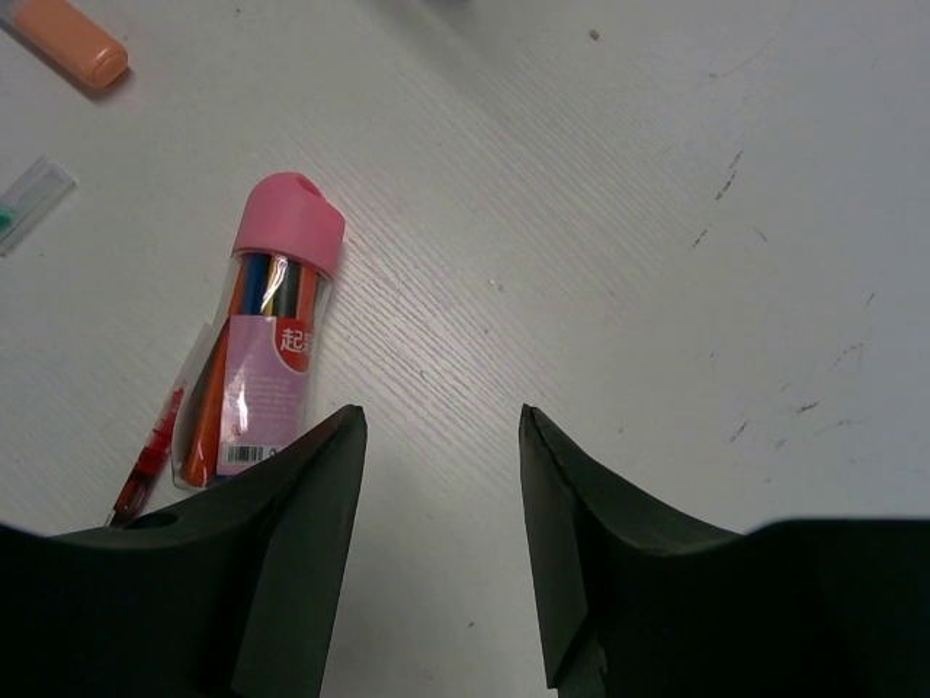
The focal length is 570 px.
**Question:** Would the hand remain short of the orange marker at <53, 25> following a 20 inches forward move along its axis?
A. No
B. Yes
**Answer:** A

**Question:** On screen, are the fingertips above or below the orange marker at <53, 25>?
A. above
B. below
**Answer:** B

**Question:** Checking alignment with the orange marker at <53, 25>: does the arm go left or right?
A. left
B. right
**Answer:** A

